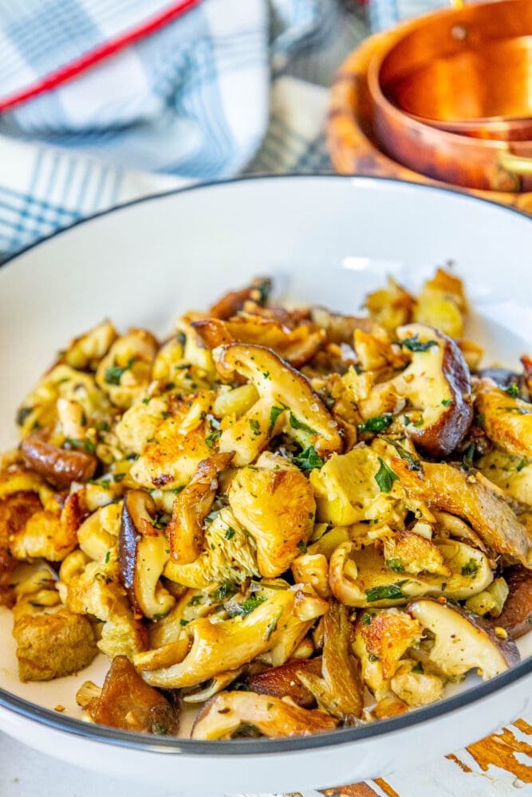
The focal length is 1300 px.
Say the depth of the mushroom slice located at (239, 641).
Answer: 44.2 centimeters.
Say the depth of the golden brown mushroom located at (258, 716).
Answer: 42.5 centimeters.
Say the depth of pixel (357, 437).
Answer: 49.0 centimeters.
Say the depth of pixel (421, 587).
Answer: 44.7 centimeters.
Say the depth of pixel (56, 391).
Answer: 57.2 centimeters.
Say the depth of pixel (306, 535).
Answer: 45.6 centimeters.
